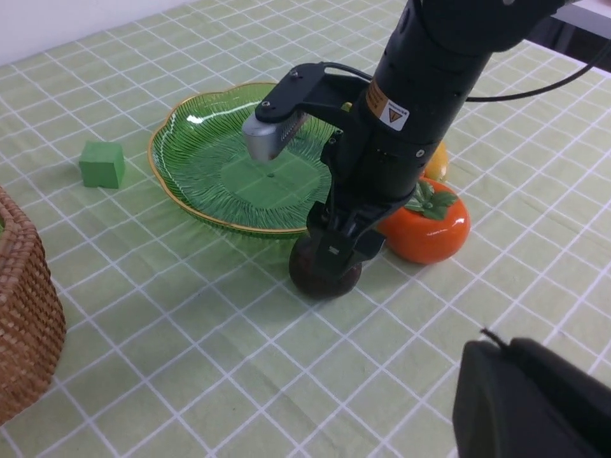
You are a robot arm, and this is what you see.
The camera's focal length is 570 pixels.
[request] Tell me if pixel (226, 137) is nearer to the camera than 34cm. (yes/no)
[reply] No.
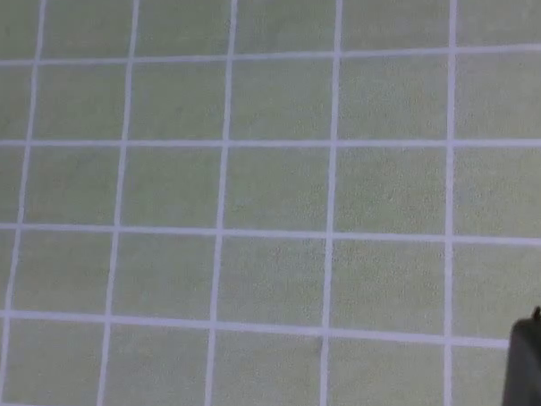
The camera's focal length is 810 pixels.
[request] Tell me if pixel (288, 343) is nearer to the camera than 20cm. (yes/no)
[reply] No.
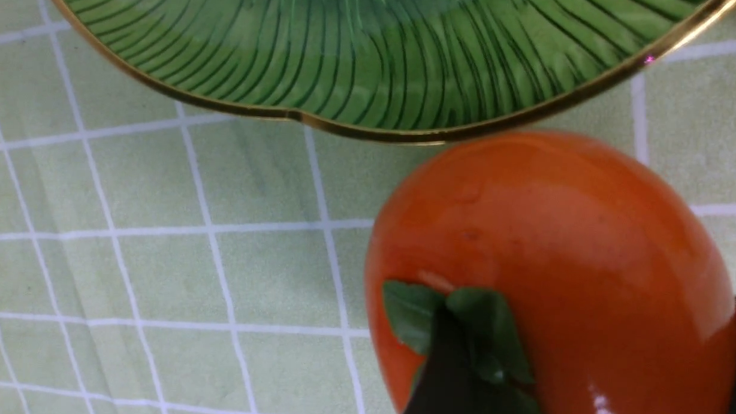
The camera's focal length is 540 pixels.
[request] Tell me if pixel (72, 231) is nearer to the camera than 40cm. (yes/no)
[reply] Yes.
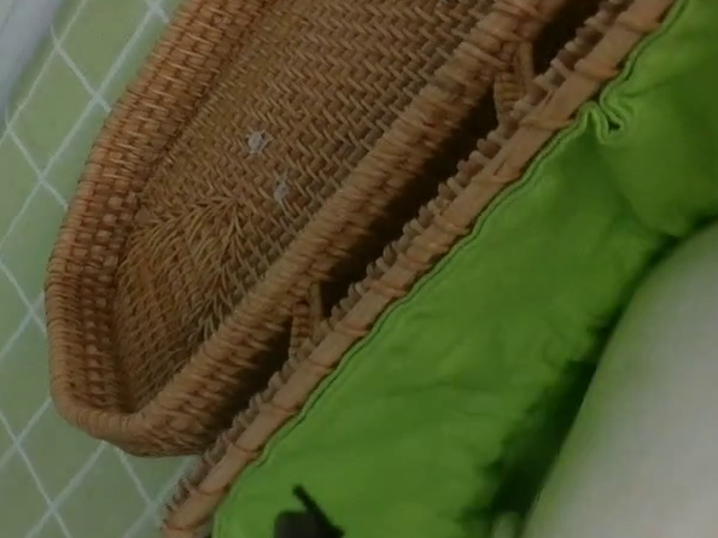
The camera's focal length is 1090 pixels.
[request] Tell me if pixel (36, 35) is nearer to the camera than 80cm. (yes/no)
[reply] Yes.
